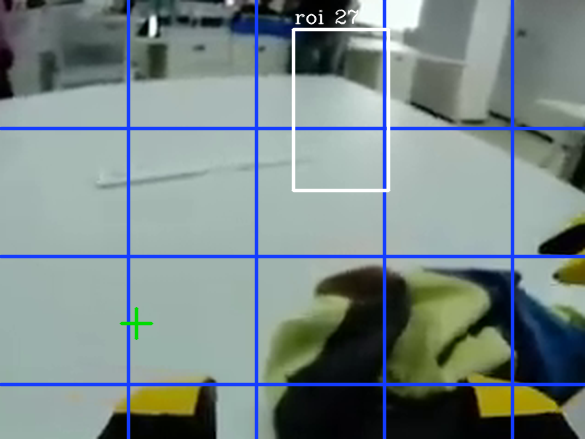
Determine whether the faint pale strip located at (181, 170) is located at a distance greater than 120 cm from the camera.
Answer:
no
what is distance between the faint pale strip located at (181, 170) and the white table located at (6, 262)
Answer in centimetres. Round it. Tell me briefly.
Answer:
Roughly 24 cm.
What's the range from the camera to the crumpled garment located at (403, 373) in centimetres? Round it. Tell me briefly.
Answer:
19 cm from the camera.
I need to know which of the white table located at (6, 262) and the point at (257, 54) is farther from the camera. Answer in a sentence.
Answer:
That's the point at (257, 54).
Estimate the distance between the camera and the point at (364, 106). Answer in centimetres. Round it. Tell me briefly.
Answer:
86 cm.
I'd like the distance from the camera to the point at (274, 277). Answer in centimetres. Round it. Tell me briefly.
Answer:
31 cm.
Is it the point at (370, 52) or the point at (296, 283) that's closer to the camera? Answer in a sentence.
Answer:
The point at (296, 283) is in front.
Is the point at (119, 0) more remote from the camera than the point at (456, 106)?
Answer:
yes
